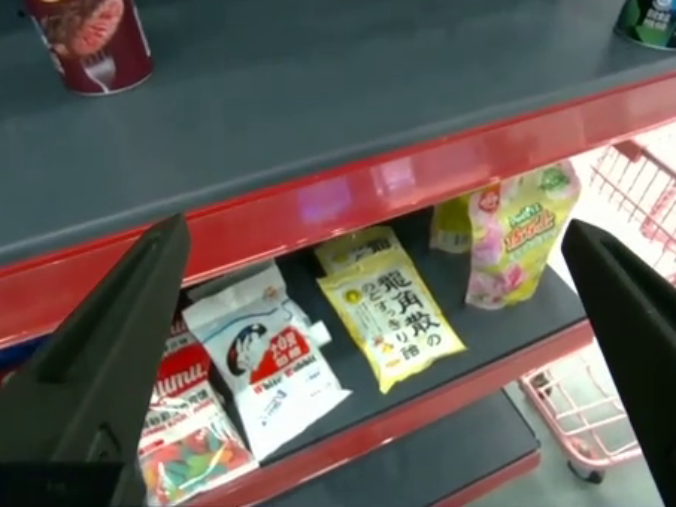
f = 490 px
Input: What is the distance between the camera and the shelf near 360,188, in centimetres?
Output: 29.3
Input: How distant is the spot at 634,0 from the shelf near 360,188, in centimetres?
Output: 28.2
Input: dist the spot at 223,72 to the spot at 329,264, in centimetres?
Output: 42.0
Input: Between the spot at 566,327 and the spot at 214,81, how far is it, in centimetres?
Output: 58.2
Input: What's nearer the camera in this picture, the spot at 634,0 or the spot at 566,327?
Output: spot at 634,0
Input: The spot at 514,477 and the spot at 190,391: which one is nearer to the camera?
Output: spot at 190,391
